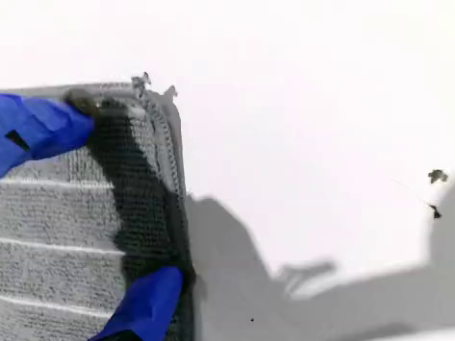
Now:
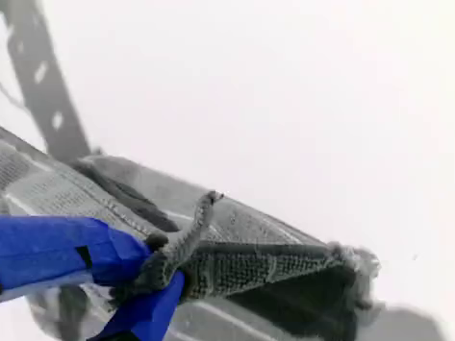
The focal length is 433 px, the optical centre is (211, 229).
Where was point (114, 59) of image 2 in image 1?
out of view
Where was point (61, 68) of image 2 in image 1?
out of view
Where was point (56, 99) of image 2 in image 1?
out of view
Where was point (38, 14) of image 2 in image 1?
out of view
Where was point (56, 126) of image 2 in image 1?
out of view
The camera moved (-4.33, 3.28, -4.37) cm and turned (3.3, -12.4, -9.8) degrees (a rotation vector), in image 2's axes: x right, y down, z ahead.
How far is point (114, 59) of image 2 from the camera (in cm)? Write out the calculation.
In image 1: out of view, so can't triangulate
Estimated depth ≈ 29.6 cm
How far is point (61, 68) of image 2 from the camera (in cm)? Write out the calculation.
In image 1: out of view, so can't triangulate
Estimated depth ≈ 34.2 cm
